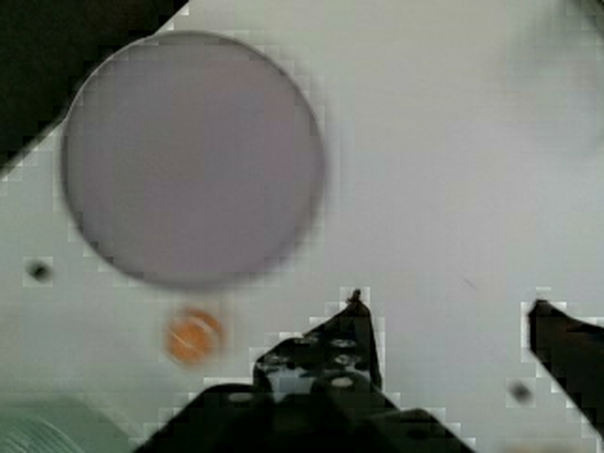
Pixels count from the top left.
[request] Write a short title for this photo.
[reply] Robot gripper above a white tabletop
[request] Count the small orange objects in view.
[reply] One
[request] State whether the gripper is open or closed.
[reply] Open
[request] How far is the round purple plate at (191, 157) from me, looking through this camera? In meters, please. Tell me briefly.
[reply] About 0.527 m from the camera.
